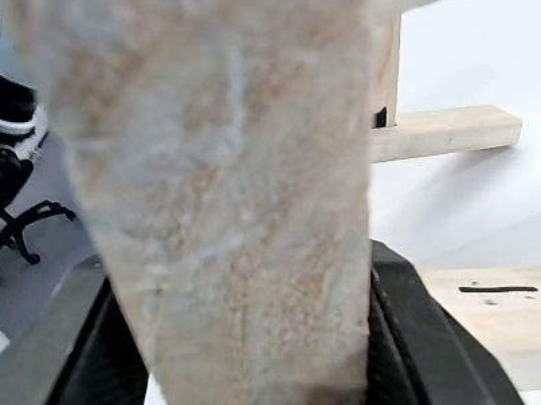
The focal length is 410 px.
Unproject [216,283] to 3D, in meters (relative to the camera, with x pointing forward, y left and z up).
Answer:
(0.056, 0.007, -0.011)

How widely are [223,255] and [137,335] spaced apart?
1.8 cm

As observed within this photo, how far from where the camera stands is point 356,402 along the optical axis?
0.214ft

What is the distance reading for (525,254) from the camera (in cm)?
23.1

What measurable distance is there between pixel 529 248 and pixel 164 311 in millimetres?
234

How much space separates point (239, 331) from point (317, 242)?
0.017m

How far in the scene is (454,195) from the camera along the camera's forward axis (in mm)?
284

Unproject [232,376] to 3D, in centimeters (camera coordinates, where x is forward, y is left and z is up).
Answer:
(6.1, 0.6, -2.6)

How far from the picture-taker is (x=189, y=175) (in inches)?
2.05

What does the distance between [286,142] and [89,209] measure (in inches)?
1.08

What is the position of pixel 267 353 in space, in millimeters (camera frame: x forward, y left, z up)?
(60, 0, -23)

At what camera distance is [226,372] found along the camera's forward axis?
2.37 inches

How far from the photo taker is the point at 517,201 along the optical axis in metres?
0.258

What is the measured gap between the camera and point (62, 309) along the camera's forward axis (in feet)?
0.197

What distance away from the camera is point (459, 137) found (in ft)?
0.918

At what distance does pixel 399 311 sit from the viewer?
0.201ft
